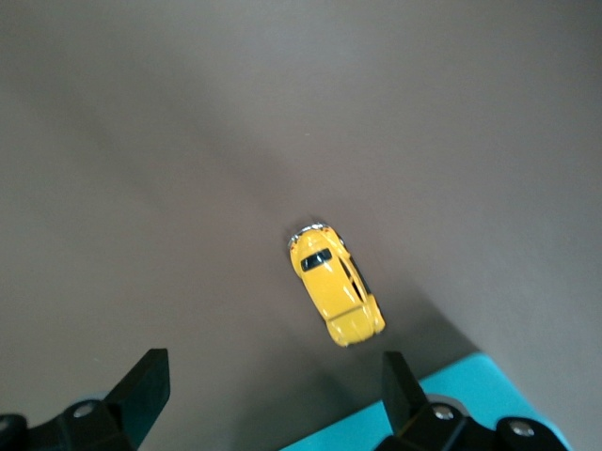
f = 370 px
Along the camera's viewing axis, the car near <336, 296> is 29.1 cm out.
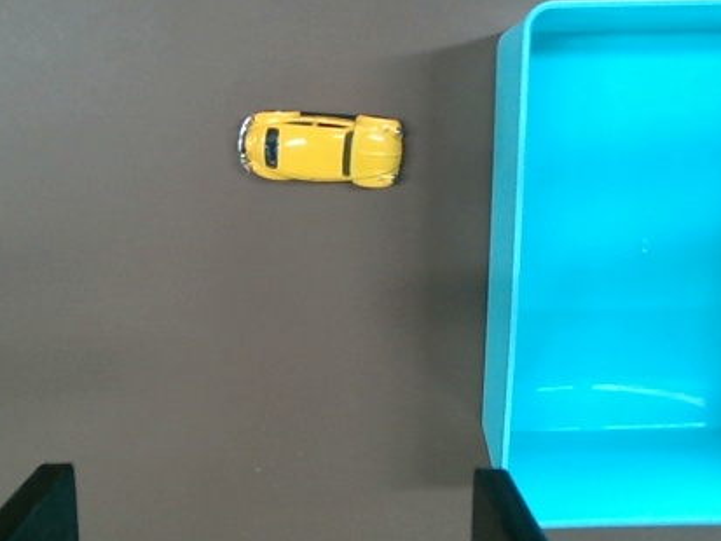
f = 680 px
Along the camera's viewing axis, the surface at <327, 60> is 45.3 cm out.
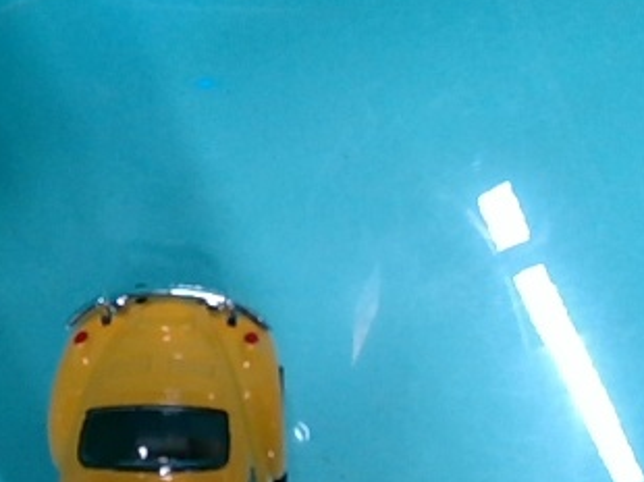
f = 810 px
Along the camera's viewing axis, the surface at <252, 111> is 16.8 cm out.
